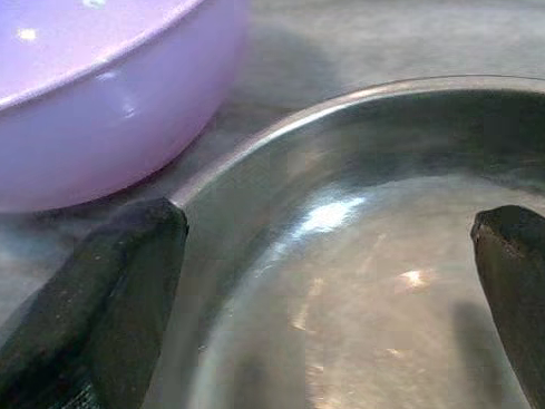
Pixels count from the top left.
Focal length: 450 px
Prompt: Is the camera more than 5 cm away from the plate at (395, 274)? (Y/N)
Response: Y

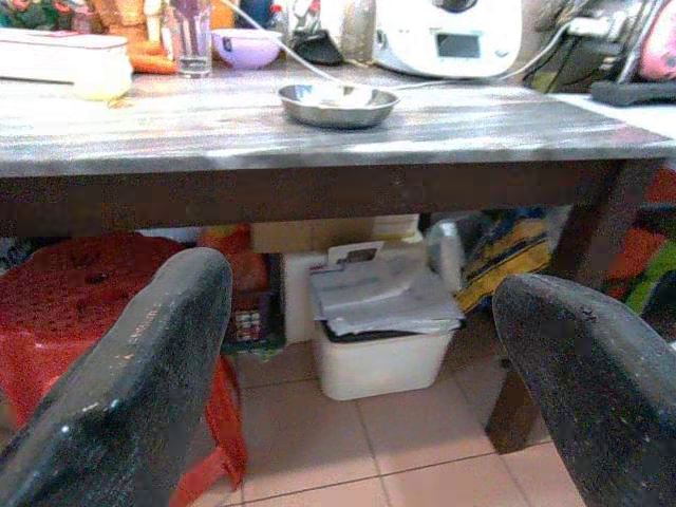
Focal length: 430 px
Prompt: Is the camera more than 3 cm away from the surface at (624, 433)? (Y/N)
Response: Y

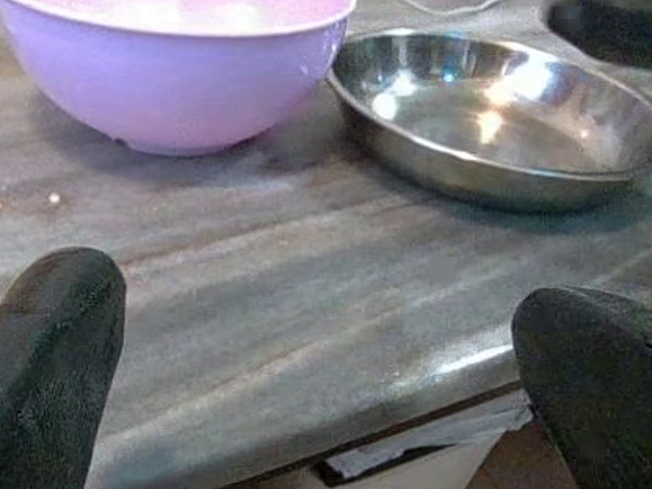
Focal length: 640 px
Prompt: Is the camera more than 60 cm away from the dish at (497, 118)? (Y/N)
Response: N

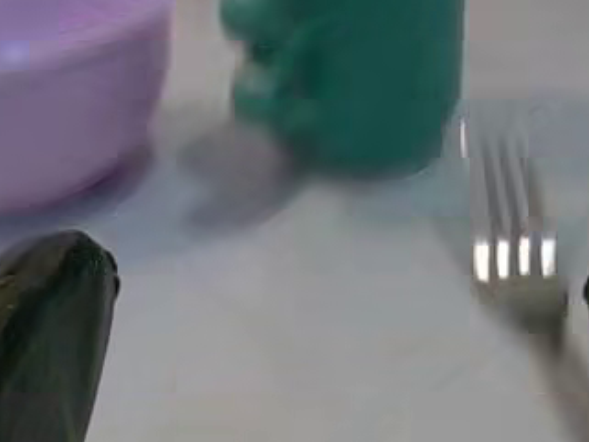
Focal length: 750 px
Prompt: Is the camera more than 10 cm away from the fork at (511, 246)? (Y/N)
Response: Y

